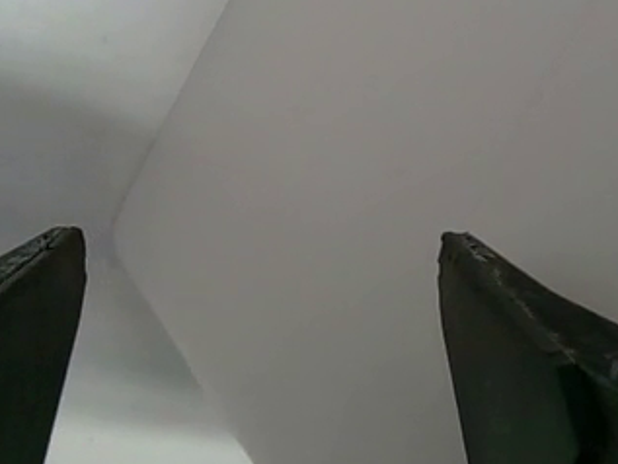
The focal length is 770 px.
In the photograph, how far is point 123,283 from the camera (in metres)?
0.30

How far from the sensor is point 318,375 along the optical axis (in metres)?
0.18

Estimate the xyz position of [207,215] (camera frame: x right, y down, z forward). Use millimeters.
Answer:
(-32, -6, 243)

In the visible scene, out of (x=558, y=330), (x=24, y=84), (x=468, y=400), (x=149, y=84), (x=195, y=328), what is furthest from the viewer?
(x=149, y=84)

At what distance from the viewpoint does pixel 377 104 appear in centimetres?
19.2

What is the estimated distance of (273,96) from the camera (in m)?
0.23

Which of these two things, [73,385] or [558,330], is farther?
[73,385]

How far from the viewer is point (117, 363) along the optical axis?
1.059 ft

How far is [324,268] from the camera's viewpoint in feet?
0.63

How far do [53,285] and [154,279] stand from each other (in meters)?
0.13

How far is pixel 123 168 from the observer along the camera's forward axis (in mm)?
286

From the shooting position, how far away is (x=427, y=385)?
16.0cm

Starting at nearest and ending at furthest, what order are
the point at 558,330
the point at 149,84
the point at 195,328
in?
the point at 558,330 → the point at 195,328 → the point at 149,84

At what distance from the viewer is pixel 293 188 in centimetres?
21.1

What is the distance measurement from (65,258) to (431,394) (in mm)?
77

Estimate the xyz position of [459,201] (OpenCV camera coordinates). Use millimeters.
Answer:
(32, -7, 164)

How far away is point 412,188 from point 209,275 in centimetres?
8.2

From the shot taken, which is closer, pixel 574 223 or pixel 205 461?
pixel 574 223

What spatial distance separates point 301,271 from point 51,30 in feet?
0.41

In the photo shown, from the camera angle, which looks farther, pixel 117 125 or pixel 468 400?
pixel 117 125

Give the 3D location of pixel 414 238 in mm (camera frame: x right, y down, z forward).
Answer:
(23, 1, 172)

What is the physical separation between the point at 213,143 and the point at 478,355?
152mm

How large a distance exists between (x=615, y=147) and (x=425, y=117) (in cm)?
4.9
